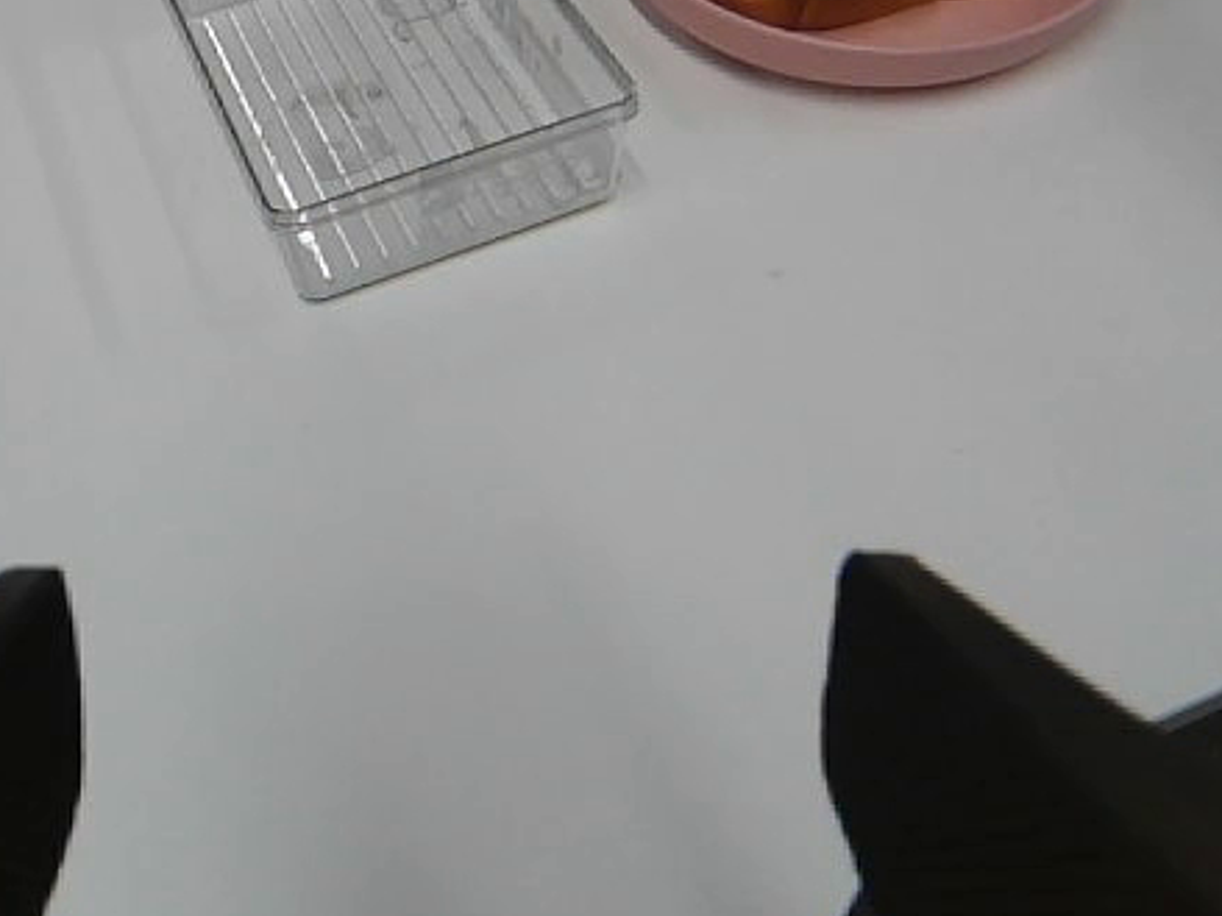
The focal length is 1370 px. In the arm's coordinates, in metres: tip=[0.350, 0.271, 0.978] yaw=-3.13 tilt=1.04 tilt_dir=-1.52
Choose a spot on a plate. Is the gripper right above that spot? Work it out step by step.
Plate: at (872, 65)
Where the gripper would land: below the image
Offset right in the image ≈ 0.147 m
Offset up in the image ≈ 0.329 m
Image right, in the arm's axes = (cos(yaw), sin(yaw)) = (cos(-3.13), sin(-3.13)) = (-1.000, -0.012)
Image up, in the arm's axes = (-sin(yaw), cos(yaw)) = (0.012, -1.000)
Move = offset right * image right + offset up * image up = 0.147 * (-1.000, -0.012) + 0.329 * (0.012, -1.000) = (-0.143, -0.331) m
Target = tip + move = (0.350, 0.271) + (-0.143, -0.331) = (0.207, -0.060) m
Distance to move = sqrt((-0.143)^2 + (-0.331)^2) = 0.361 m
Lined up (within 0.02 m)? 0.361 >= 0.02, so no
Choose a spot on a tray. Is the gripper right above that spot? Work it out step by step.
Tray: at (385, 65)
Where the gripper would land: below the image
Offset right in the image ≈ -0.035 m
Offset up in the image ≈ 0.366 m
Image right, in the arm's axes = (cos(yaw), sin(yaw)) = (cos(-3.13), sin(-3.13)) = (-1.000, -0.012)
Image up, in the arm's axes = (-sin(yaw), cos(yaw)) = (0.012, -1.000)
Move = offset right * image right + offset up * image up = -0.035 * (-1.000, -0.012) + 0.366 * (0.012, -1.000) = (0.039, -0.366) m
Target = tip + move = (0.350, 0.271) + (0.039, -0.366) = (0.389, -0.095) m
Distance to move = sqrt(0.039^2 + (-0.366)^2) = 0.368 m
Lined up (within 0.02 m)? 0.368 >= 0.02, so no
